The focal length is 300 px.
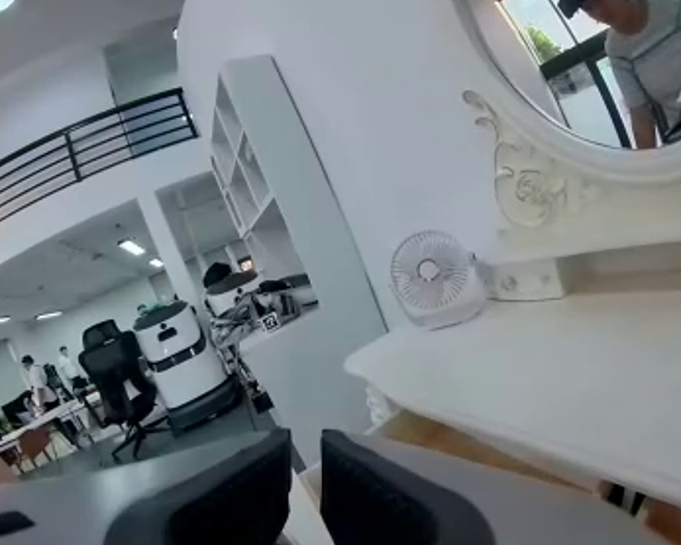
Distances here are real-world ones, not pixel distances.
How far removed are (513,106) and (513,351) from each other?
1.424 ft

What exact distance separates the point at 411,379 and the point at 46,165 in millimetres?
4432

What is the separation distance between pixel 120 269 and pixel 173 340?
291.7cm

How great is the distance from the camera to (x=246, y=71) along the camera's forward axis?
44.03 inches

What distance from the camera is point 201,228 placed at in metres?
3.833

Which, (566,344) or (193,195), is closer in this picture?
(566,344)

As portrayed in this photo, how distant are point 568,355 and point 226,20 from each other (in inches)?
82.38

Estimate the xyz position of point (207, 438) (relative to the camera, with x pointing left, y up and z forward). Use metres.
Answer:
(1.013, -1.300, 1.968)

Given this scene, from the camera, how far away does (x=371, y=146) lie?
908mm

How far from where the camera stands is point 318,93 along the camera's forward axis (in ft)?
3.321

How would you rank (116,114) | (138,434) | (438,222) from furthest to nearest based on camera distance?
(116,114) > (138,434) > (438,222)

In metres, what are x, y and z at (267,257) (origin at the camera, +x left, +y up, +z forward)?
(0.450, 0.094, 1.807)

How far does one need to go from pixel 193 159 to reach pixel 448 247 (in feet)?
11.167

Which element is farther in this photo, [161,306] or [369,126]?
[161,306]

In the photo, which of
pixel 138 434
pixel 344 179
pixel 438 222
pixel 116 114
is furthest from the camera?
pixel 116 114

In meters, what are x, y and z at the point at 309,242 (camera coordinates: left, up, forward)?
(0.127, 0.126, 1.212)

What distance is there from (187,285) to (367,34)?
9.852 ft

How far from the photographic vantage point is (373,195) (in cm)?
101.6

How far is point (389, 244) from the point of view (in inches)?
41.61

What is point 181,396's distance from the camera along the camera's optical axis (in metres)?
2.156

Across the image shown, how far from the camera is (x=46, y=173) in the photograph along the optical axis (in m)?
2.480

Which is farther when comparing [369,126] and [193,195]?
[193,195]

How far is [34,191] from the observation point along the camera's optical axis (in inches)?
94.98
